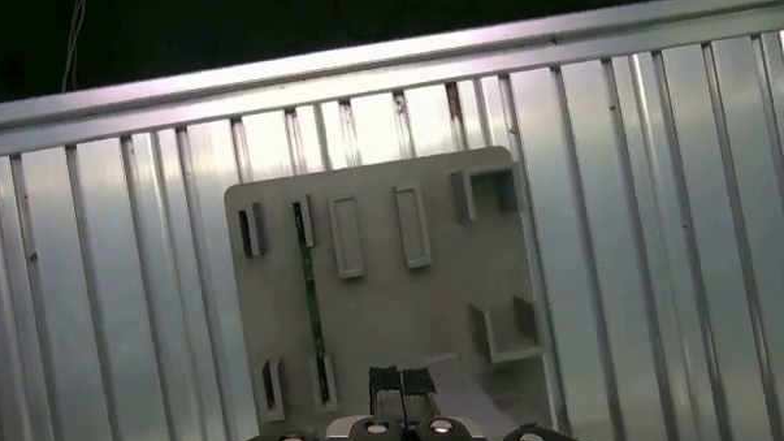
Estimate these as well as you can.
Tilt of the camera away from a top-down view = 5°
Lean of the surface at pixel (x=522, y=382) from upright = 88°
